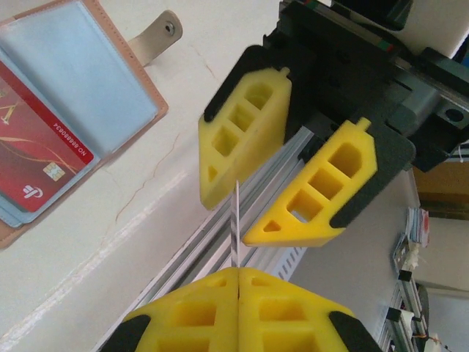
The tan card holder seen at x=146, y=110 is, relative to the gripper in this image, on the left.
To get the tan card holder seen at x=146, y=110 to the position of the red credit card seen at x=37, y=161, move it in camera terms 0.055 m left, 0.043 m down and 0.050 m back.
